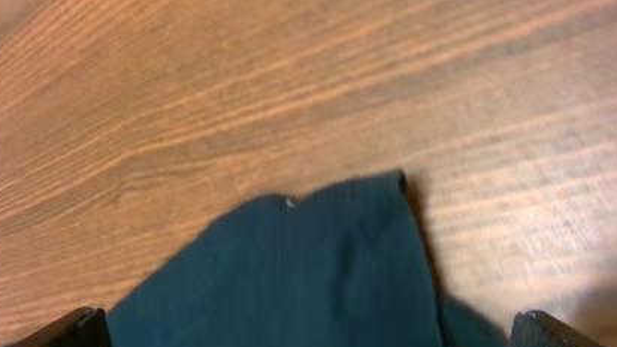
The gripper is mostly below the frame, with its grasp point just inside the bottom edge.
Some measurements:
Q1. How far apart are the jaw tips and the dark garment @ (x=290, y=329), in cm? A rough figure will do. Don't use digits.
A1. ten centimetres

